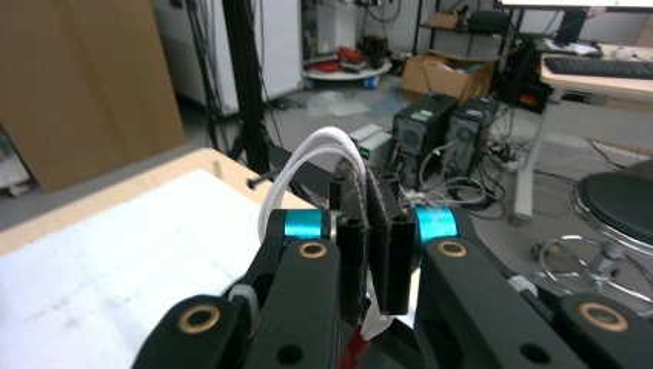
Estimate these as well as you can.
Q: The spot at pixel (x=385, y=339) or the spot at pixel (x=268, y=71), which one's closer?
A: the spot at pixel (x=385, y=339)
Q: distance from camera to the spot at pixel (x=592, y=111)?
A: approximately 1.41 m
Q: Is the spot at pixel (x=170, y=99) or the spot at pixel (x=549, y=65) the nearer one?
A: the spot at pixel (x=549, y=65)
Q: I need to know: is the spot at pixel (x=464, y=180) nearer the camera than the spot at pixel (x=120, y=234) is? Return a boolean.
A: false
